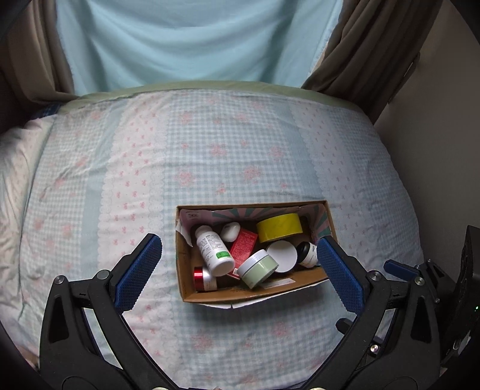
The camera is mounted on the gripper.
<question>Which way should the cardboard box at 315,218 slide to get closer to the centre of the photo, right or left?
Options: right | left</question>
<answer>left</answer>
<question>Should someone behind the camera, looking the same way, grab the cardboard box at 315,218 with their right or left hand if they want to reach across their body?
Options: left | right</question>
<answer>left</answer>
